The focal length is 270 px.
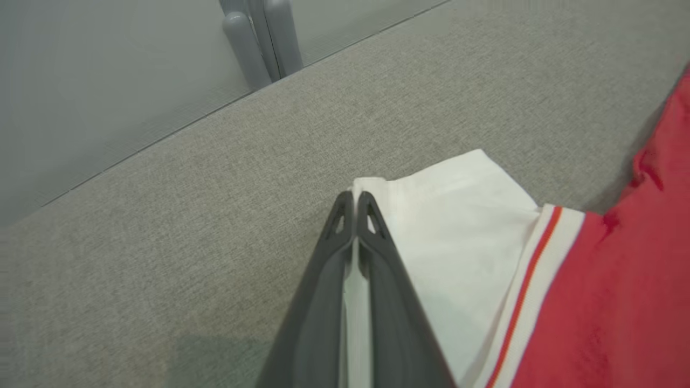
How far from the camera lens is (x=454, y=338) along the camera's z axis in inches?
4.72

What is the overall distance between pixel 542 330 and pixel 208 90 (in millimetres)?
532

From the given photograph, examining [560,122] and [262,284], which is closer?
[262,284]

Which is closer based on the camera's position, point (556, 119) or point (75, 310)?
point (75, 310)

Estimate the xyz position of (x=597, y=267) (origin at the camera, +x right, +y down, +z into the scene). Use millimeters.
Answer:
(129, 42, 129)

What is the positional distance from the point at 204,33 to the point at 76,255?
1.184 feet

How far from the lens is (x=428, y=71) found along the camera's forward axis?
0.628ft

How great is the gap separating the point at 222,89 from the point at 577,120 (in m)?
0.501

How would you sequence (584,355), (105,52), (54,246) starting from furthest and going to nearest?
(105,52) → (54,246) → (584,355)

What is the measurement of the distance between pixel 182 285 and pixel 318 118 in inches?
4.81

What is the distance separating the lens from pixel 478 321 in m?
0.123

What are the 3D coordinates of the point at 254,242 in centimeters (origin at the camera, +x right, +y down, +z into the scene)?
(-4.8, 3.1, 13.9)

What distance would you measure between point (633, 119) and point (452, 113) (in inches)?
5.33

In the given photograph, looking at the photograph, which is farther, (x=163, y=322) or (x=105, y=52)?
(x=105, y=52)

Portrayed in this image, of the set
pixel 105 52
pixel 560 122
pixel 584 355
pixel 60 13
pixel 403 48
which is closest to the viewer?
pixel 584 355

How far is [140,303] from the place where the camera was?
4.95 inches

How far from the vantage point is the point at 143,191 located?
0.153 m

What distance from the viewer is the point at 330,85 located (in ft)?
0.616

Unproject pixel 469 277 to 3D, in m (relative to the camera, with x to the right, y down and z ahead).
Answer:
(0.062, 0.046, 0.130)

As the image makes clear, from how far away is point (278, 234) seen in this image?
0.140 metres

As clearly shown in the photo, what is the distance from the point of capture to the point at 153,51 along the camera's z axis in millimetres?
358

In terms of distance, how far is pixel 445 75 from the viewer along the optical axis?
0.190 m

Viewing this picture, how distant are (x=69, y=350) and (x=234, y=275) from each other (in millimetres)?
85
